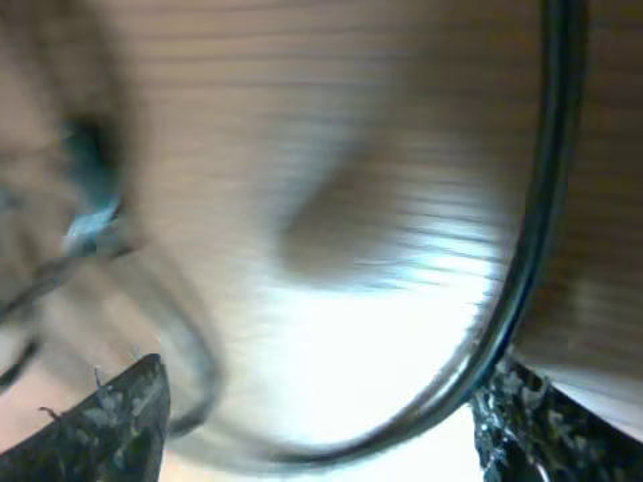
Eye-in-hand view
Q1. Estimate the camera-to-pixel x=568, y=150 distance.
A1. about 79 mm

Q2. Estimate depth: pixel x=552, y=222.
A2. about 84 mm

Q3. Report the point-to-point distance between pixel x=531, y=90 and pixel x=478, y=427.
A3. about 64 mm

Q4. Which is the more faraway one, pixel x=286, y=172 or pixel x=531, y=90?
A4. pixel x=286, y=172

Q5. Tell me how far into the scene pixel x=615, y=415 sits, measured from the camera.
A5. about 92 mm

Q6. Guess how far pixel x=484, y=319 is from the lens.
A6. about 97 mm

